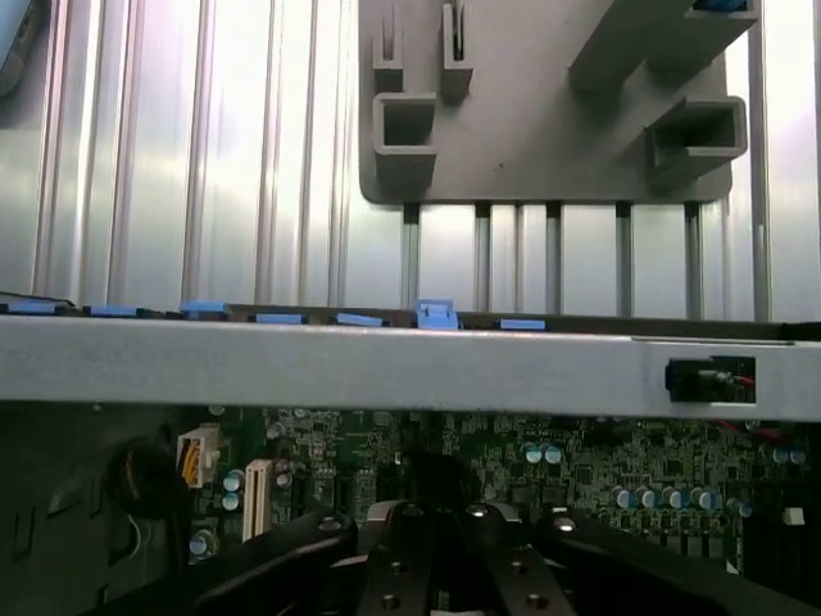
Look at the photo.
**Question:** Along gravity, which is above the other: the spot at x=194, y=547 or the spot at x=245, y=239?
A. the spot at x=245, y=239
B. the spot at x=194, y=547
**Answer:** B

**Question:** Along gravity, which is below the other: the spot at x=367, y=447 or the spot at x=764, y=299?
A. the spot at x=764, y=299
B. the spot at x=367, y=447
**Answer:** A

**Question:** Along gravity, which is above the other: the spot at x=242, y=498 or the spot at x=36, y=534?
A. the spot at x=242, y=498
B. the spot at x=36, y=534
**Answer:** B

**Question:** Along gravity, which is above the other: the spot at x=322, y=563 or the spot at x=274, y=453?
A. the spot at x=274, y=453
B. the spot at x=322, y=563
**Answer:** B

